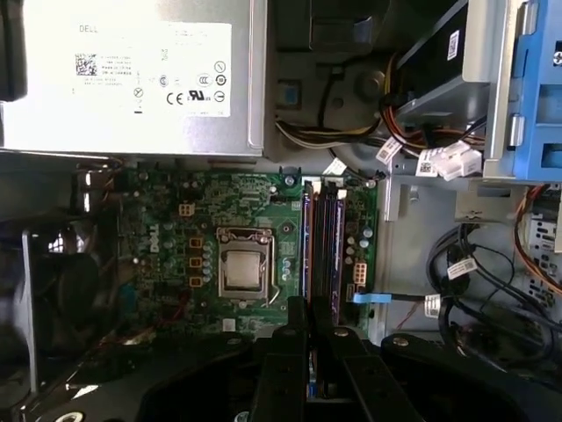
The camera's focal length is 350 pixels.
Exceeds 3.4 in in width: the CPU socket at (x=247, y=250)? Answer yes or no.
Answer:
No.
